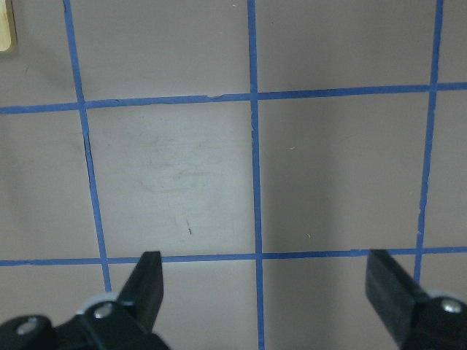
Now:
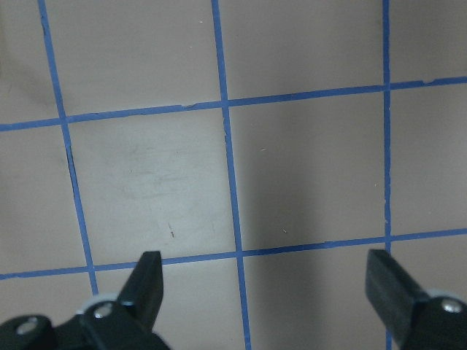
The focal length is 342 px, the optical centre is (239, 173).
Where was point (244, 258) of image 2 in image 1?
[264, 261]
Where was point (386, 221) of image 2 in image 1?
[419, 232]
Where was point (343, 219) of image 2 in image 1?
[372, 227]
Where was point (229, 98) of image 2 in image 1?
[259, 90]
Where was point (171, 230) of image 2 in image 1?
[189, 227]
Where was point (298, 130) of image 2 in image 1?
[332, 129]
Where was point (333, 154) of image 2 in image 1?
[368, 158]
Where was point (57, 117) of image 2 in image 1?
[75, 101]
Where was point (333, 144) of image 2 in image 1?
[369, 146]
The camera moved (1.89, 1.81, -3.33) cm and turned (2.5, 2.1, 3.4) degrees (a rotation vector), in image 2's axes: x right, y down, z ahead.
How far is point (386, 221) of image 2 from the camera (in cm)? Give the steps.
Same point in image 1: (419, 232)
Lens distortion: small
Without the rotation = (419, 232) rotated by (-2.5, -2.1, -3.4) degrees = (408, 236)
Parallax in x = 408 - 386 = 22 px
Pixels from centre = 408 - 239 = 169 px
Depth = (focal length * move right - pixels from centre * move ahead) / parallax = (342 * 1.89 - 169 * (-3.33)) / 22 = (646.38 - (-562.77)) / 22 = 1209.15 / 22 = 55.0 cm
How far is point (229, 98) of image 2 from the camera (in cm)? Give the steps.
Same point in image 1: (259, 90)
Lens distortion: small
Without the rotation = (259, 90) rotated by (-2.5, -2.1, -3.4) degrees = (242, 105)
Parallax in x = 242 - 229 = 13 px
Pixels from centre = 242 - 239 = 3 px
Depth = (focal length * move right - pixels from centre * move ahead) / parallax = (342 * 1.89 - 3 * (-3.33)) / 13 = (646.38 - (-9.99)) / 13 = 656.37 / 13 = 50.5 cm
